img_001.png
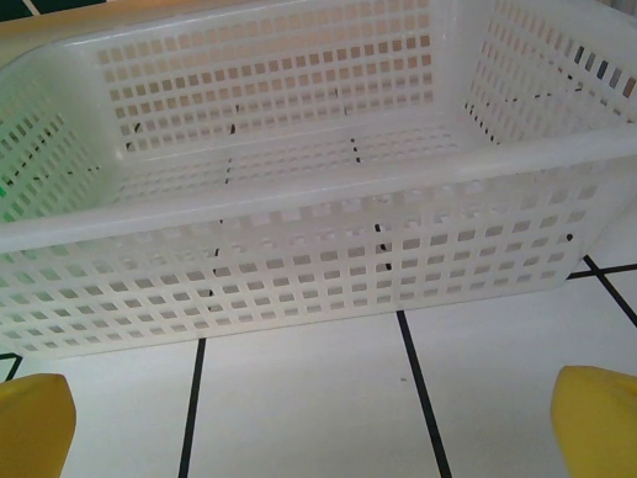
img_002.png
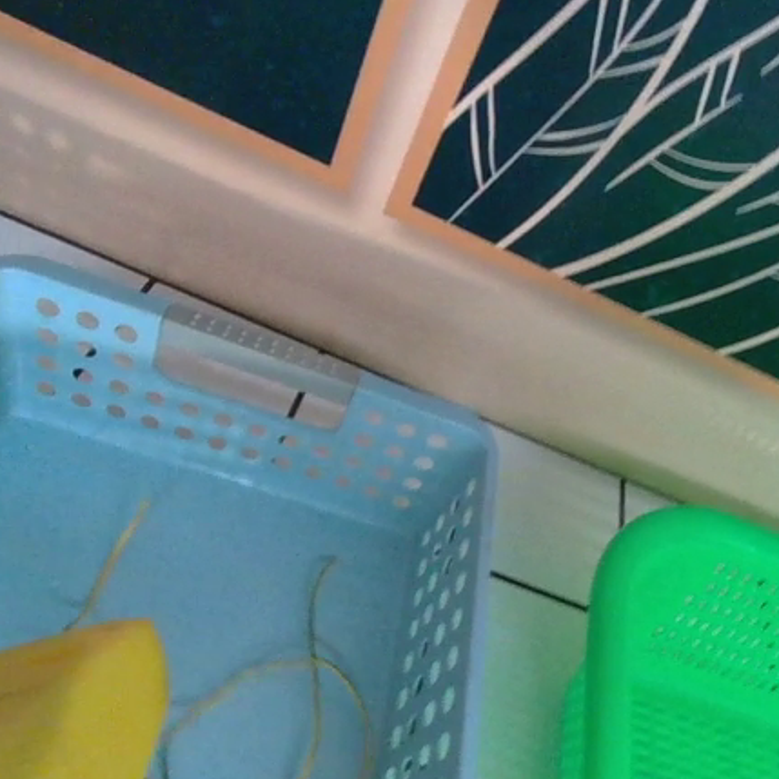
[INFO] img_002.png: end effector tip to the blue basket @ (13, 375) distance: 278 mm
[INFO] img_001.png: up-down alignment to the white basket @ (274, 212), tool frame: up by 2 mm
